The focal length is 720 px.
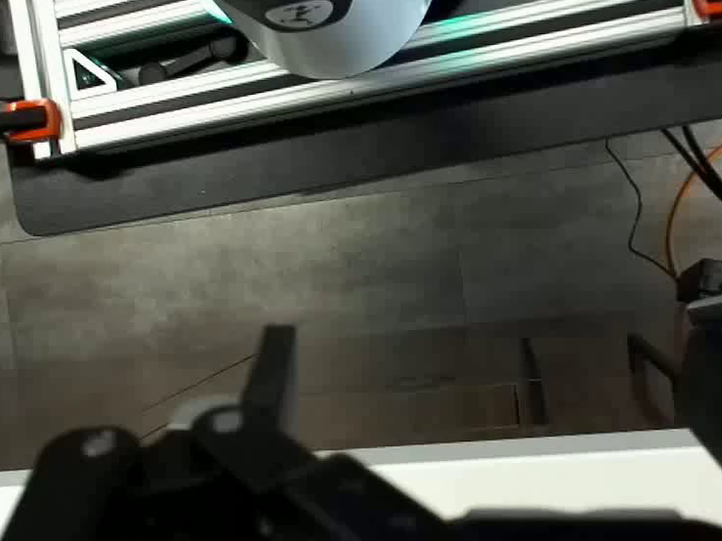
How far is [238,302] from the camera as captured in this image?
1335 millimetres

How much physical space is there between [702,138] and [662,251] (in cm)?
19.2

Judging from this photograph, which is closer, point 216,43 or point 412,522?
point 412,522

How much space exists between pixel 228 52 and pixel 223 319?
2.870 feet

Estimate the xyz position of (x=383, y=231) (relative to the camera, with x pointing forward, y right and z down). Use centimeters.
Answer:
(127.5, 3.9, -6.9)

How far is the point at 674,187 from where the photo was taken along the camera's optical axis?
1173 millimetres

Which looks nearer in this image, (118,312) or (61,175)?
(61,175)

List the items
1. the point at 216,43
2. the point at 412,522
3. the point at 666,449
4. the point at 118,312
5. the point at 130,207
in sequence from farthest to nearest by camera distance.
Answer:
the point at 118,312 → the point at 130,207 → the point at 216,43 → the point at 666,449 → the point at 412,522

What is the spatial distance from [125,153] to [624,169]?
2.912ft

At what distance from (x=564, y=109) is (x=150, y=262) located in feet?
3.401

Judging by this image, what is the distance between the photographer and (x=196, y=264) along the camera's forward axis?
1.351 meters

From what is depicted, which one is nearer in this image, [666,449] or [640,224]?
[666,449]

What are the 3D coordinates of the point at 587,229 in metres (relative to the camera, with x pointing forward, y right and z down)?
(1.203, 0.378, -0.068)

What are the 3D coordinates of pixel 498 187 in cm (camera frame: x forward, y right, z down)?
(123.0, 23.5, -14.1)

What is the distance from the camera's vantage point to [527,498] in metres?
0.426

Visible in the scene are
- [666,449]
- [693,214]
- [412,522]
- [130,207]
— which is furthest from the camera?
[693,214]

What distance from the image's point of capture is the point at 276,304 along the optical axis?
52.01 inches

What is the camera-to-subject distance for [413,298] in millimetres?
1268

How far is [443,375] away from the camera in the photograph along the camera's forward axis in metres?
0.755

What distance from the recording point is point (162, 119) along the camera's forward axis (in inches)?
20.17

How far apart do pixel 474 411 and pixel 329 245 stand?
2.508ft

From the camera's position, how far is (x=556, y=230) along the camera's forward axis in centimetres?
121.4

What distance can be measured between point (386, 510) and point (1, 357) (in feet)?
5.050
